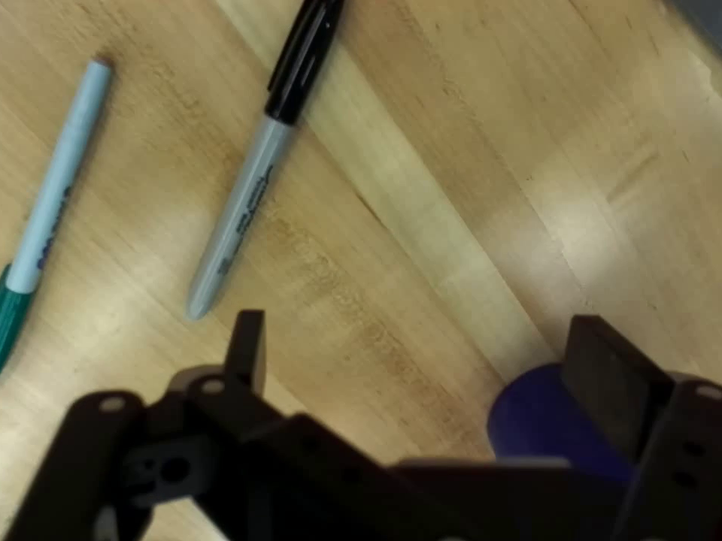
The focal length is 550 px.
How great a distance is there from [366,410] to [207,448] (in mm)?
157

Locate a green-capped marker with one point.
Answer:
(40, 226)

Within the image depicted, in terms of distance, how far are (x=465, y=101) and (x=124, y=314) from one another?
0.158 metres

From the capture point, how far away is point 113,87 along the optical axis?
0.609ft

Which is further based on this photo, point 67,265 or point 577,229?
point 577,229

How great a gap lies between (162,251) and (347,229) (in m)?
0.073

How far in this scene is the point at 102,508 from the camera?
80 mm

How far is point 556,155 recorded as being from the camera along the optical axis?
228 millimetres

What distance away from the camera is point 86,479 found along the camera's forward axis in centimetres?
8.3

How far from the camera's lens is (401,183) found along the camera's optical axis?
0.220 m

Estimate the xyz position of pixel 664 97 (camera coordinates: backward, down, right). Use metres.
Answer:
(-0.228, -0.068, 0.119)

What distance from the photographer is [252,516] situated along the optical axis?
0.311 feet

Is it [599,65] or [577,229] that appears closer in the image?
[599,65]

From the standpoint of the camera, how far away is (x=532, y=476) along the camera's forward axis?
0.308 ft

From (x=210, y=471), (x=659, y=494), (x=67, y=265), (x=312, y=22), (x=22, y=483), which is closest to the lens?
(x=659, y=494)

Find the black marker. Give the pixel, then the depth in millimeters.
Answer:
[255, 188], 197 millimeters

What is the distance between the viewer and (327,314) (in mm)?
235

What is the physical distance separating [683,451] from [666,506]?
0.018 m

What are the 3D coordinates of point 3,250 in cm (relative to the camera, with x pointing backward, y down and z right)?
(-19.7, -0.8, -13.4)
